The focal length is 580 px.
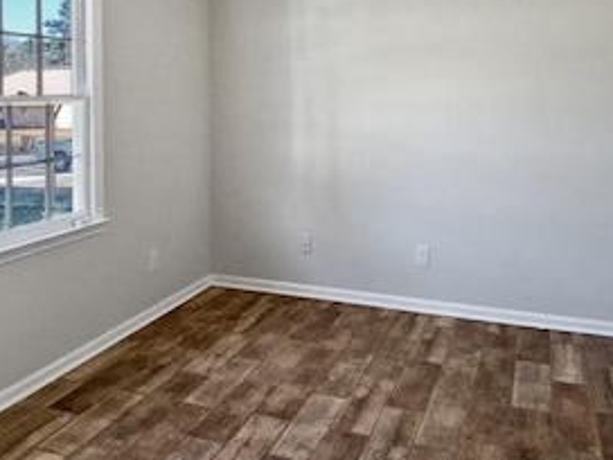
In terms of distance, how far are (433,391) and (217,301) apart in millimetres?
1769

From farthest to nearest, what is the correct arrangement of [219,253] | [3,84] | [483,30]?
[219,253] > [483,30] > [3,84]

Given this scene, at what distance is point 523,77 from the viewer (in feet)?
11.5

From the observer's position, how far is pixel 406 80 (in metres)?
3.76

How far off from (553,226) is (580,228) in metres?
0.15

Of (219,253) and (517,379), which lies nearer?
(517,379)

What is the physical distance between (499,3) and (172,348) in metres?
2.89

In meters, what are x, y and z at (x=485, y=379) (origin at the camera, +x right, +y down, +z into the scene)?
(0.92, 0.72, 3.15)

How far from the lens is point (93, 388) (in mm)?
3077

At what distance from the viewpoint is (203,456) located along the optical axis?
2.56 metres

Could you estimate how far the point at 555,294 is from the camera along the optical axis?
3738mm

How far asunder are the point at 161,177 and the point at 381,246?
1.57 meters

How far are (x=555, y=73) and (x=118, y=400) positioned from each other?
3032mm

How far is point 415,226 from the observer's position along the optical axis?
3960mm

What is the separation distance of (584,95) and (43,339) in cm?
332

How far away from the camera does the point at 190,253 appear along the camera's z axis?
4283 millimetres

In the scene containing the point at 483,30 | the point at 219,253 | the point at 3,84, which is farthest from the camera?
the point at 219,253

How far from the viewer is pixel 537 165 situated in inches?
141

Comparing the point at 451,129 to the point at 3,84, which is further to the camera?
the point at 451,129

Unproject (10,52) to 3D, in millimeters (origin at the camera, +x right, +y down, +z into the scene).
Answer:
(-1443, -880, 2713)

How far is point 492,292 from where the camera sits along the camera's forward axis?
3.88 m

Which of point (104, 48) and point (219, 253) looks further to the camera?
point (219, 253)

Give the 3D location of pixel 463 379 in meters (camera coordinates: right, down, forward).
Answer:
(0.80, 0.72, 3.15)
